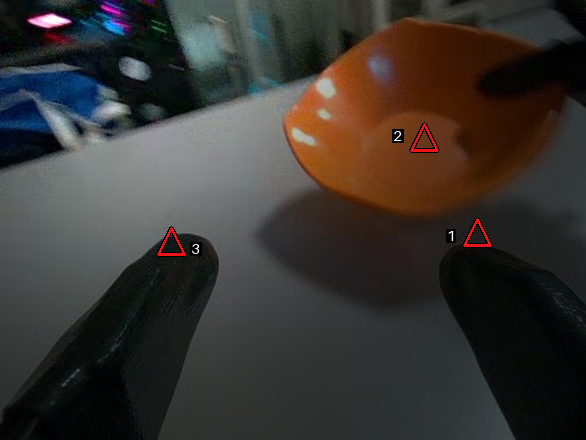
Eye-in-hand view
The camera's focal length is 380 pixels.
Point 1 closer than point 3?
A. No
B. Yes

A

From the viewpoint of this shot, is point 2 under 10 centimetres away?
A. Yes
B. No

B

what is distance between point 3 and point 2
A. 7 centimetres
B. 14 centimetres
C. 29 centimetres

C

